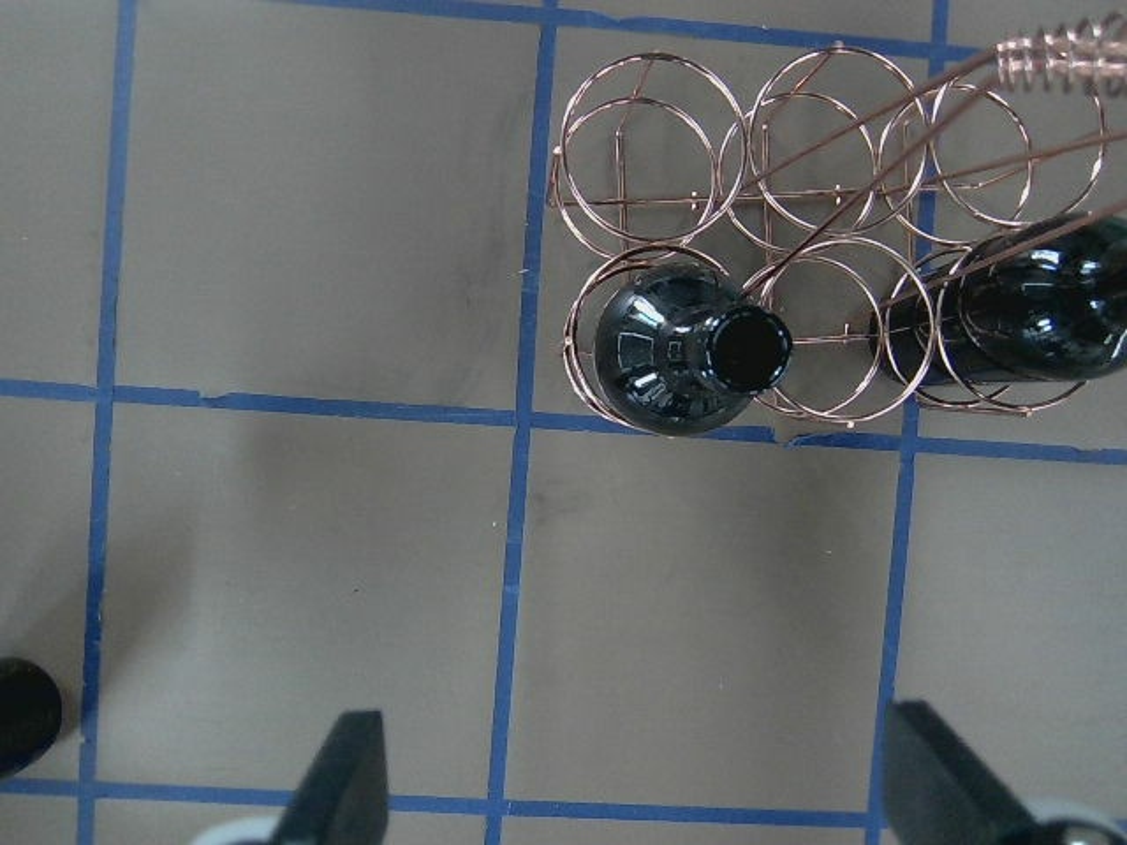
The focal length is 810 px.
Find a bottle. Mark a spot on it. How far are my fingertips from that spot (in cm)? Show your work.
Where the fingertips would meet: at (629, 723), depth ≈ 16.0 cm
Bottle: at (671, 324), depth ≈ 30.3 cm
Forward = object depth - fingertip depth = 30.3 - 16.0 = 14.3 cm
Right of the fingertips ≈ 2.5 cm
Down from the fingertips ≈ -9.4 cm
Distance = sqrt(forward^2 + right^2 + down^2) = sqrt(14.3^2 + 2.5^2 + (-9.4)^2) = 17.3 cm
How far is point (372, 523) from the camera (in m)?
0.49
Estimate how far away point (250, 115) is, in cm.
47.2
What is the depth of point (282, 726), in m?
0.49
